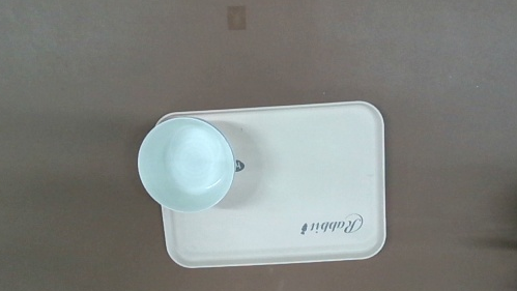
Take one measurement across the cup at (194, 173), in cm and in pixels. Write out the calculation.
Actual size ≈ 12.2 cm
Edges: (151, 130), (221, 199)
Apparent size = √((221 − 151)² + (199 − 130)²) = 98 px
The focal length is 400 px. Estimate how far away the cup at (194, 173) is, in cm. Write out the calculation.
Distance = focal length × actual size / apparent size = 400 × 12.2 / 98 = 49.8 cm
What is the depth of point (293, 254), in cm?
57.0
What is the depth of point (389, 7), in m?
0.511
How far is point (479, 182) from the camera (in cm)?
54.8
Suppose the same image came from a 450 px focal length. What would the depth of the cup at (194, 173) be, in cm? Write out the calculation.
Distance = focal length × actual size / apparent size = 450 × 12.2 / 98 = 56.0 cm
